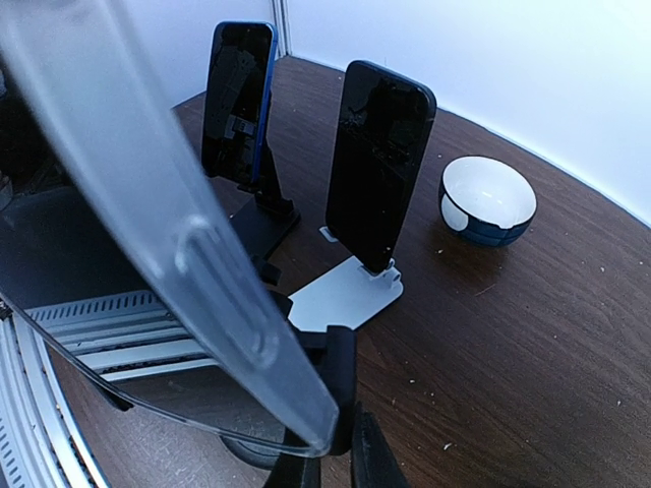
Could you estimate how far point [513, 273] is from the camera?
34.6 cm.
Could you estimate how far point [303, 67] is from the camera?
70.7 cm.
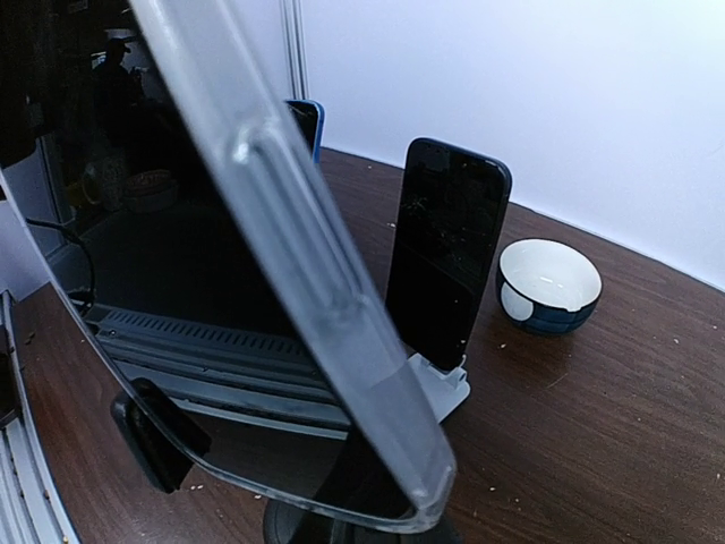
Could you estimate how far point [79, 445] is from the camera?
27.3 cm.
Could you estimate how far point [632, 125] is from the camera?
42.9 cm.
